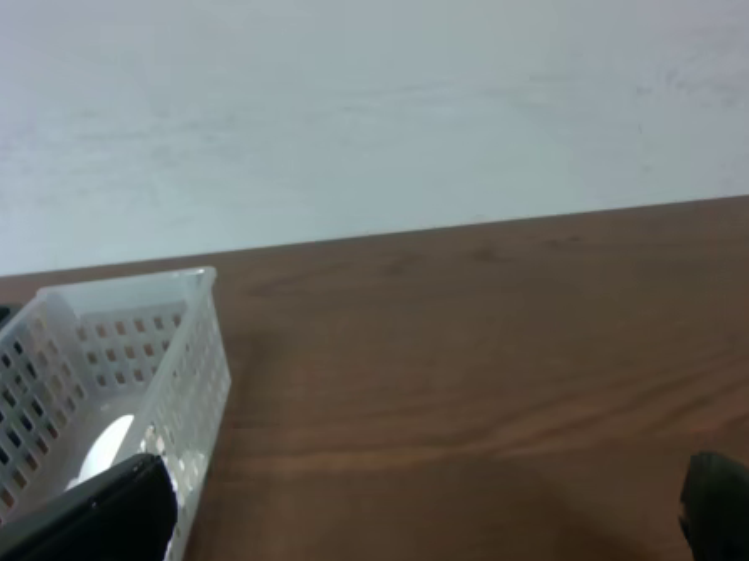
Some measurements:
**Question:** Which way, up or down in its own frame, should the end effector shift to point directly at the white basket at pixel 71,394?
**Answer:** down

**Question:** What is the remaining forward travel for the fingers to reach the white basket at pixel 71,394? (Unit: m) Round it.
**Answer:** 0.24

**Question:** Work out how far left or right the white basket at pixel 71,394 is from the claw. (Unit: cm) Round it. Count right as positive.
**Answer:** -24

